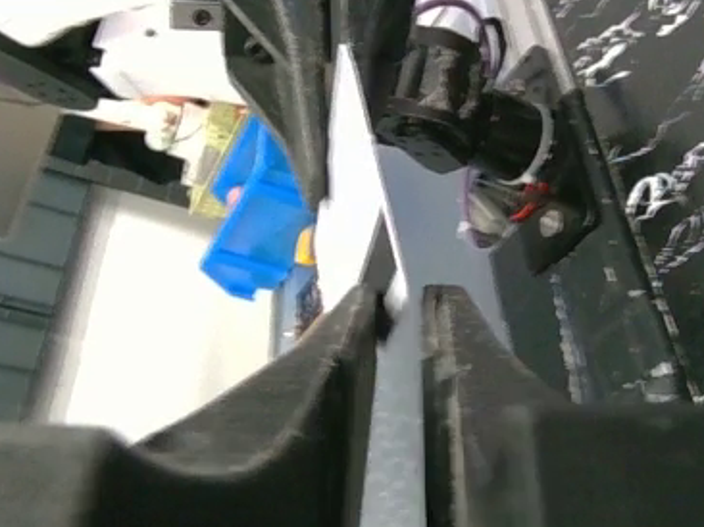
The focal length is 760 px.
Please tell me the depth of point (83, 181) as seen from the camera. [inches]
~106.2 inches
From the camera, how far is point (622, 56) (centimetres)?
~49.9 centimetres
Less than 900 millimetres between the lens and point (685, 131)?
yes
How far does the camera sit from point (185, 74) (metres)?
~0.517 metres
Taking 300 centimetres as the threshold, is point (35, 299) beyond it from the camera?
no
